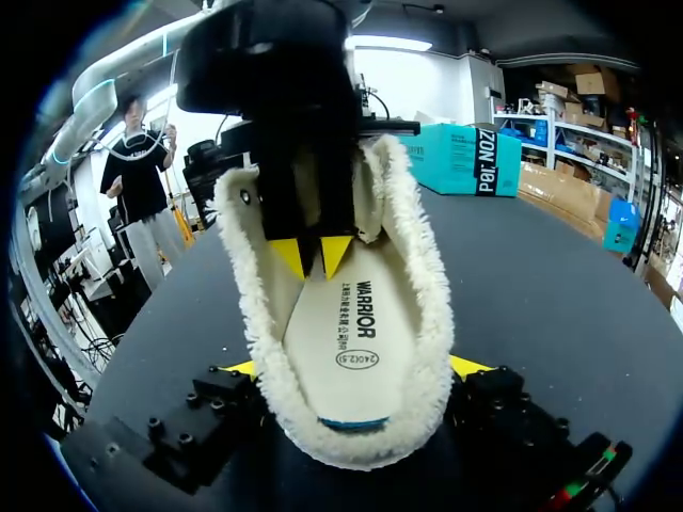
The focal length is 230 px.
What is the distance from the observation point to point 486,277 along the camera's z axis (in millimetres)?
172

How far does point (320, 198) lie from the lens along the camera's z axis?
136mm

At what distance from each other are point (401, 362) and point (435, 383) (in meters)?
0.02

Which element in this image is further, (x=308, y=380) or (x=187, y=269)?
(x=187, y=269)

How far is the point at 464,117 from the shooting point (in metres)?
2.66

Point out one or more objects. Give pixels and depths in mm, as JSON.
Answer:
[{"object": "teal shoebox", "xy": [464, 160], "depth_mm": 363}]

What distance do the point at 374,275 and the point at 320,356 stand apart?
0.06m

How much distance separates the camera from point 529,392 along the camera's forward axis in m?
0.08

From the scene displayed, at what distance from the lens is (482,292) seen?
0.511 feet

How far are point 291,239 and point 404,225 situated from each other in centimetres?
8.1

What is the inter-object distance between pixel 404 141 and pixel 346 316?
554 mm

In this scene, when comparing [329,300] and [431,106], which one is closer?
[329,300]

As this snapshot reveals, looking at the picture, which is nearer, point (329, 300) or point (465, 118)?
point (329, 300)

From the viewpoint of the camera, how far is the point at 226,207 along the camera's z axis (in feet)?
0.34

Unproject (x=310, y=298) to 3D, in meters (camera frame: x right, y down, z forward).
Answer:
(-0.027, 0.016, 0.132)

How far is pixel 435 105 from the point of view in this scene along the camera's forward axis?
2.55m

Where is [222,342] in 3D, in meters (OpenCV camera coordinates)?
(-0.092, 0.049, 0.131)

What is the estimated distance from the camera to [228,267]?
22.0 cm
